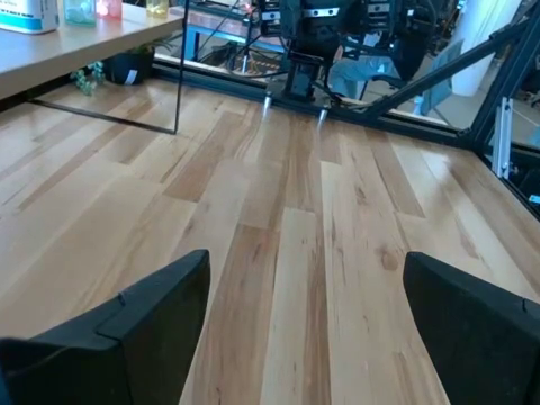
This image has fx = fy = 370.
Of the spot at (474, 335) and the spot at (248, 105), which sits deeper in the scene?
the spot at (248, 105)
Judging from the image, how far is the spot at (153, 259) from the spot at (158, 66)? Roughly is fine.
50 cm
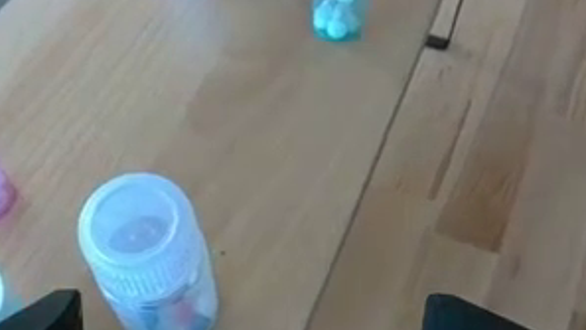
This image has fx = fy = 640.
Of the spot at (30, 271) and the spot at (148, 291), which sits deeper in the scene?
the spot at (30, 271)
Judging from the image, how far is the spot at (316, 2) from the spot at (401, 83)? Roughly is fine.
5 cm
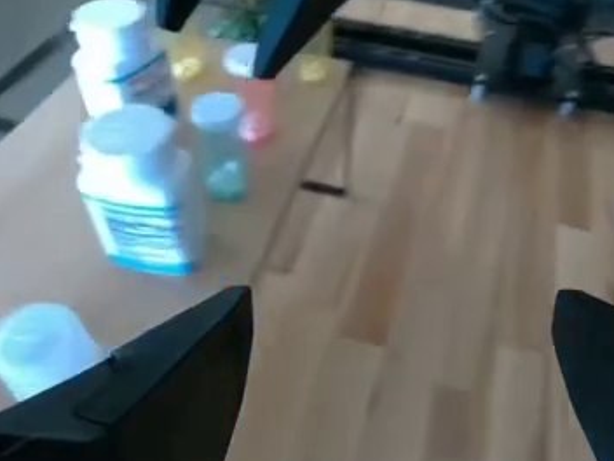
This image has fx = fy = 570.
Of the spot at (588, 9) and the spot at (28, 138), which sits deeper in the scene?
the spot at (588, 9)
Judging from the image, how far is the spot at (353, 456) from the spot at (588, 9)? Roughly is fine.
50 cm
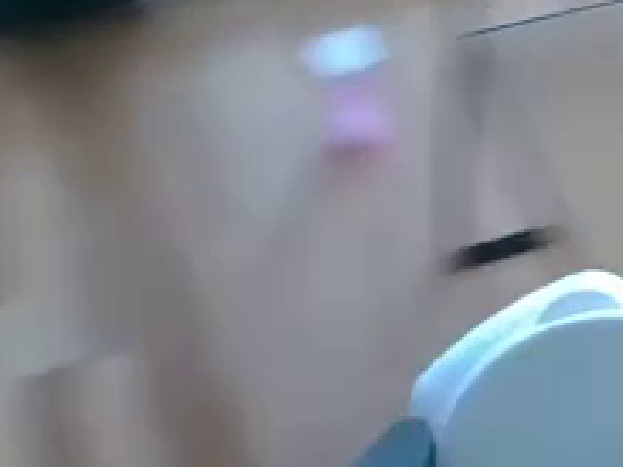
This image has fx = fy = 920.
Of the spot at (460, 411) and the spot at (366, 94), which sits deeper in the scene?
the spot at (366, 94)
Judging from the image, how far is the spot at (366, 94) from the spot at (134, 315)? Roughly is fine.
16 cm
